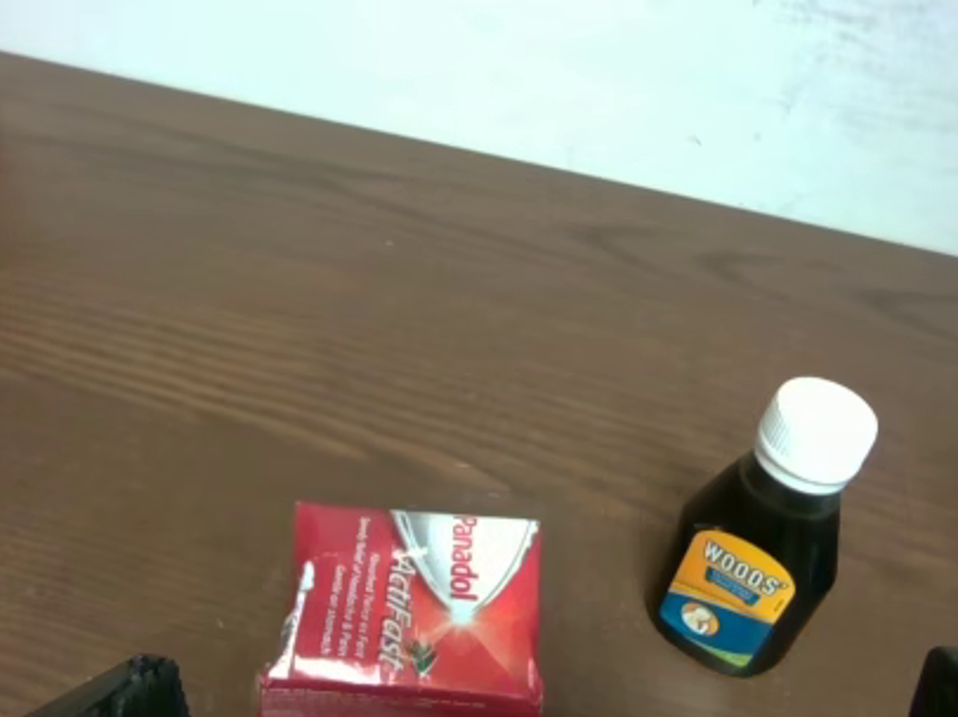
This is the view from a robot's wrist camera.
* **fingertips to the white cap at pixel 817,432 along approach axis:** 120 mm
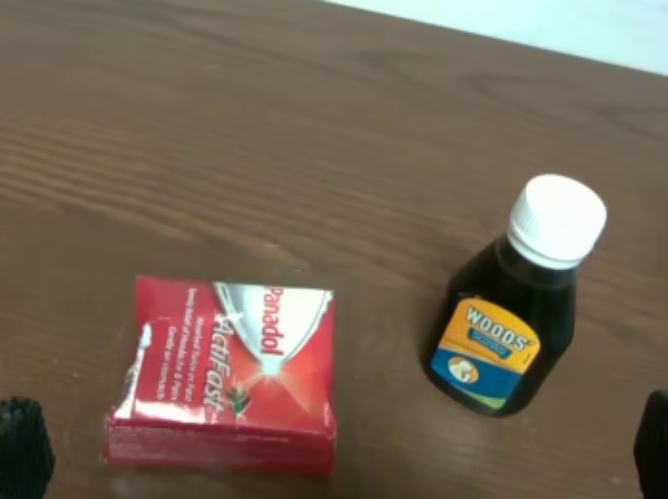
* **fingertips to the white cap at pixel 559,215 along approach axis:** 122 mm
